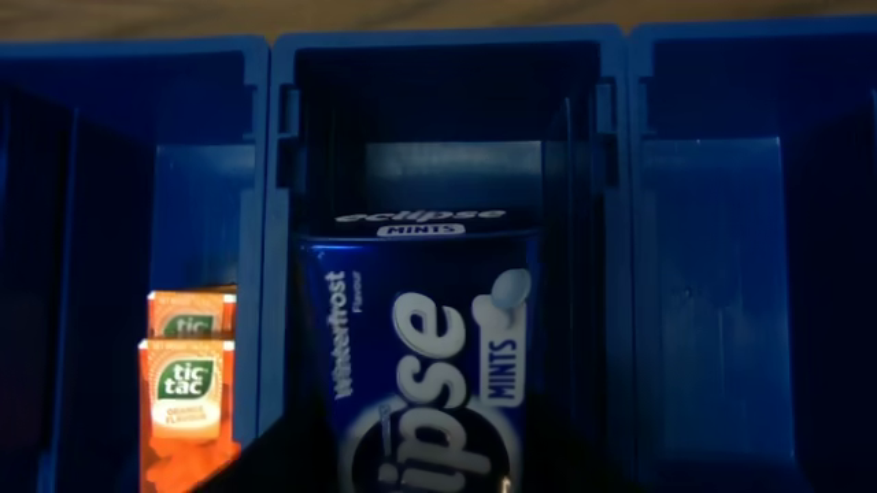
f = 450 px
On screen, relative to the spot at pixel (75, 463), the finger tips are higher.
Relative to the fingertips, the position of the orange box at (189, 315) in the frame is higher.
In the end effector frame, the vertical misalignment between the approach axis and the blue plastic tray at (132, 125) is 3.4 centimeters up.
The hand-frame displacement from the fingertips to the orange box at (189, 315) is 9.4 centimeters to the left, 2.7 centimeters down and 6.1 centimeters forward.
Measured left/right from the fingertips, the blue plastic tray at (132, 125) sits 12.5 centimeters to the left.
